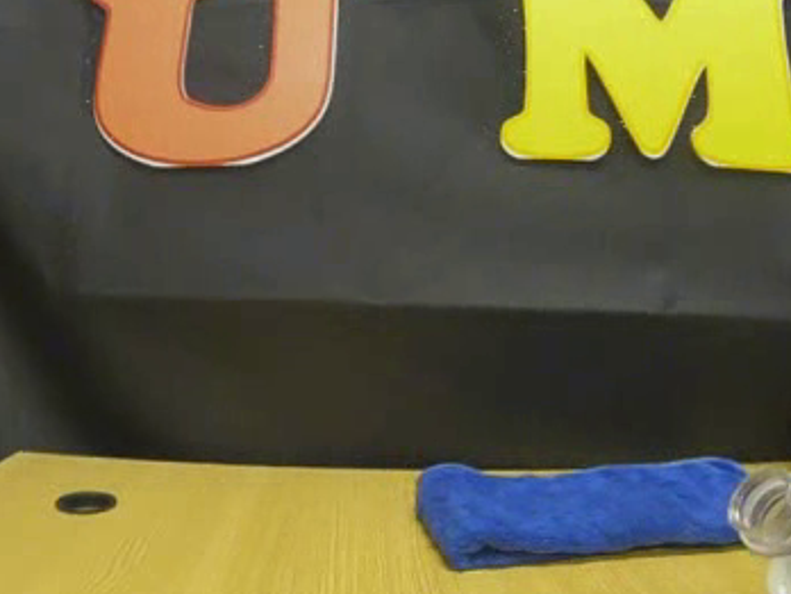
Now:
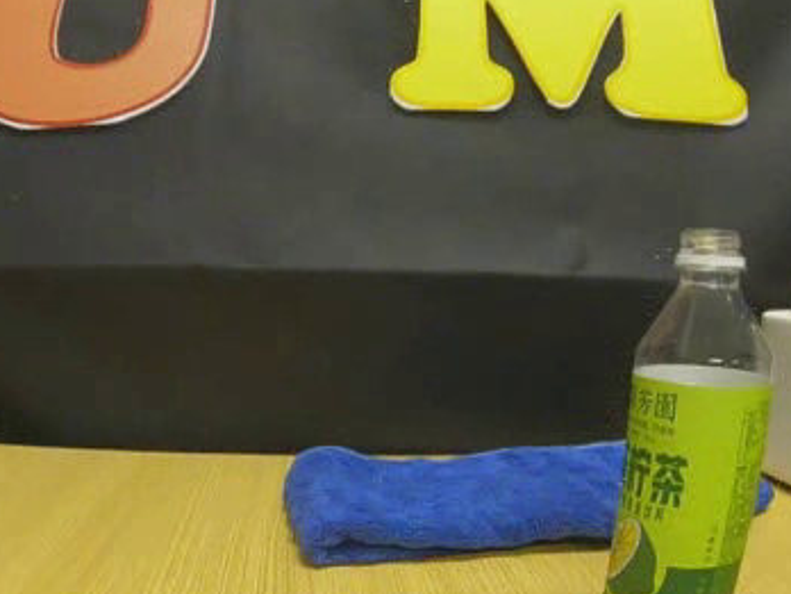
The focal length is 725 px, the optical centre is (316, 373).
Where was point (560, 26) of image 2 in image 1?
[652, 80]
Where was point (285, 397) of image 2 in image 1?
[409, 420]
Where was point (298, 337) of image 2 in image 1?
[420, 366]
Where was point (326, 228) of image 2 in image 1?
[446, 268]
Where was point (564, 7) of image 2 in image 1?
[655, 62]
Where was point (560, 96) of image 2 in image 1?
[652, 147]
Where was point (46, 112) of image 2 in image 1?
[180, 151]
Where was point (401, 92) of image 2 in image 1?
[510, 141]
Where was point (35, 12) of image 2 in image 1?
[160, 52]
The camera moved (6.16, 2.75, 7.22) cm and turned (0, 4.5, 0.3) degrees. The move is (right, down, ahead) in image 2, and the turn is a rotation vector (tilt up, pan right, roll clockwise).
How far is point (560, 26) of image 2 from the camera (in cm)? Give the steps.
Match in image 1: (652, 80)
Lens distortion: too large to triangulate
Depth by eye ≈ 57.0 cm
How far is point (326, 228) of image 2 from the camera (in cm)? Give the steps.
Match in image 1: (446, 268)
Lens distortion: too large to triangulate
Depth by eye ≈ 61.6 cm
